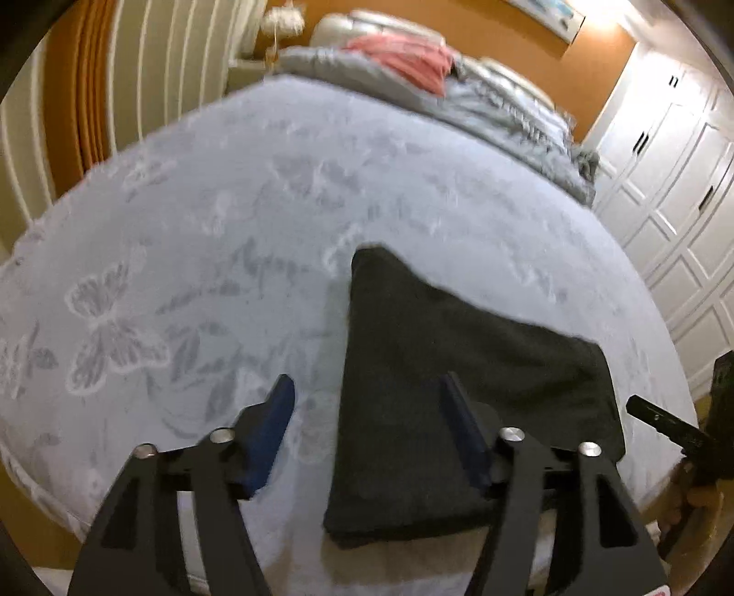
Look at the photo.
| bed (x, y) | (230, 257) |
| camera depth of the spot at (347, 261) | 26.8 cm |
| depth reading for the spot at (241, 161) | 32.8 cm |
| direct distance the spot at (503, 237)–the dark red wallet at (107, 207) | not found |
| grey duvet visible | yes |
